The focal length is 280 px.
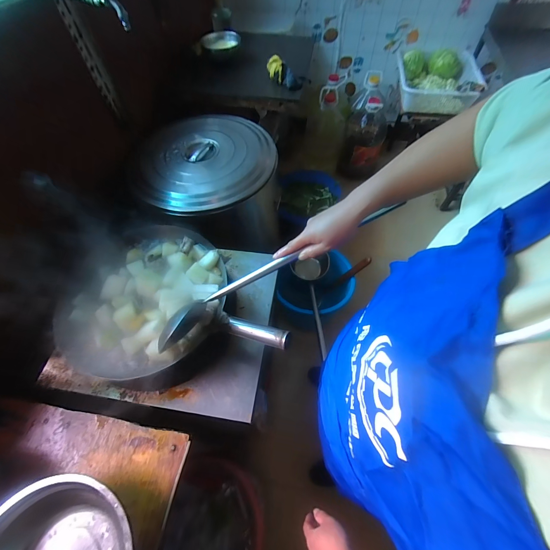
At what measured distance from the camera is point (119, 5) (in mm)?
634

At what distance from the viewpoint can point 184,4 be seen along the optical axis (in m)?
1.119

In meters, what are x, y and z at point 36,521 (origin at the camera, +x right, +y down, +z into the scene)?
(-0.346, 0.358, 0.404)

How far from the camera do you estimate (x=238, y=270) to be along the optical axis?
802mm

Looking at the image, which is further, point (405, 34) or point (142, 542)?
point (405, 34)

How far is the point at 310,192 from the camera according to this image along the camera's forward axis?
1.625 m

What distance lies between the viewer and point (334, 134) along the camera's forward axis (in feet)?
6.068

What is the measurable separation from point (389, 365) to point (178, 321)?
36.7 centimetres

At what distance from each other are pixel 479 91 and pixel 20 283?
1.886 metres

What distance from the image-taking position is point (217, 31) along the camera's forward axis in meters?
1.193

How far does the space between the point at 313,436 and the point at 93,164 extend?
1.368 meters

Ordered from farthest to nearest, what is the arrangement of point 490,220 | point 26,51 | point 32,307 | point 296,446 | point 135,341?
point 296,446 → point 26,51 → point 135,341 → point 32,307 → point 490,220

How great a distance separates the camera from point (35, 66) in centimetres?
78.3

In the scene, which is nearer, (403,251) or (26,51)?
(26,51)

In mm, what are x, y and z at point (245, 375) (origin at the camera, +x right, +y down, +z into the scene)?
(-71, 245, 678)

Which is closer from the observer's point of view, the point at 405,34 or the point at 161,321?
the point at 161,321

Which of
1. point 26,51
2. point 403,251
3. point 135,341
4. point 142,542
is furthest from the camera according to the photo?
point 403,251

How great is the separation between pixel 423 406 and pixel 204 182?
0.880m

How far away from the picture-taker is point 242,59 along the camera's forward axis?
121.2 cm

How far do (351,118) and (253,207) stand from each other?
1.193 m

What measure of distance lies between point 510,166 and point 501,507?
24.7 centimetres

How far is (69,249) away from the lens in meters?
0.557

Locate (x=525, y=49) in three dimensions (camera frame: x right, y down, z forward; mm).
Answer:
(1244, -1121, 1386)
